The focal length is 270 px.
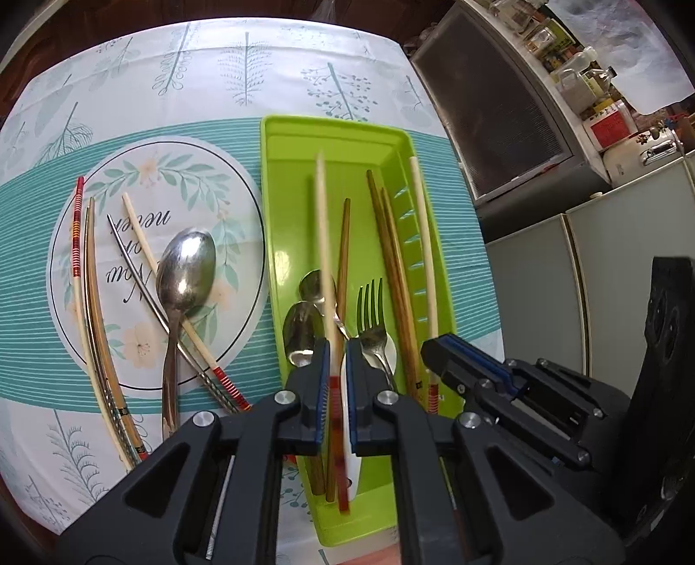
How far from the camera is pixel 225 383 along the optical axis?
0.501 ft

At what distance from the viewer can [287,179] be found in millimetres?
198

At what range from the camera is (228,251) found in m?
0.176

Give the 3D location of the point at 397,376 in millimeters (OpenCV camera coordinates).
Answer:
(44, 80, 194)

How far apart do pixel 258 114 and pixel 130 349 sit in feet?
0.725

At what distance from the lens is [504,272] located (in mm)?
547

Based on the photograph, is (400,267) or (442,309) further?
(400,267)

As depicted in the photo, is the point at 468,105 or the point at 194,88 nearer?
the point at 194,88

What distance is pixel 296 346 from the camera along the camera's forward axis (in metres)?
0.163

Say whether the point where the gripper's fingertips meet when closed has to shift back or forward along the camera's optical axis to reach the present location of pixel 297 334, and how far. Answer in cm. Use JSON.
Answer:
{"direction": "forward", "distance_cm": 3.3}

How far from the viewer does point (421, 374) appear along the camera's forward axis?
0.195 meters

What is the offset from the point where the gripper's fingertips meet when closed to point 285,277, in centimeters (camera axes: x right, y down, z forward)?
(-3.8, -3.1, 5.2)

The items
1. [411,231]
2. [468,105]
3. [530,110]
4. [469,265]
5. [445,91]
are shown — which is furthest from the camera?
[445,91]

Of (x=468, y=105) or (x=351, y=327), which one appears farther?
(x=468, y=105)

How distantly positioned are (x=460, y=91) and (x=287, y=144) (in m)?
0.646

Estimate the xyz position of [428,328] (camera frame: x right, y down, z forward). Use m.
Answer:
(0.059, 0.037, 0.171)

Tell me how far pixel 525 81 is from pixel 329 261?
602mm

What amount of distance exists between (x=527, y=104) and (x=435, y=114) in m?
0.333

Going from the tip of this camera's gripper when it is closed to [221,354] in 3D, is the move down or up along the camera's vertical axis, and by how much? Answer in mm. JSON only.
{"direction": "down", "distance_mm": 20}

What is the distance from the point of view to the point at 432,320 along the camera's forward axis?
17.1 centimetres

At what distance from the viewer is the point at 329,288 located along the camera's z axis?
172mm

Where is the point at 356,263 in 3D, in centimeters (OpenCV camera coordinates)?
(1.2, -0.7, 20.3)

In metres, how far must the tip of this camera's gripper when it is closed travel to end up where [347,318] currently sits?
0.061

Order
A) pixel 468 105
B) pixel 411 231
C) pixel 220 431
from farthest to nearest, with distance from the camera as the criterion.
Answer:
pixel 468 105 → pixel 411 231 → pixel 220 431

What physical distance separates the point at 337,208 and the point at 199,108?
0.543ft

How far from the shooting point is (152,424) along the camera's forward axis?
13.1cm

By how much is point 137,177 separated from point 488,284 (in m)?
0.347
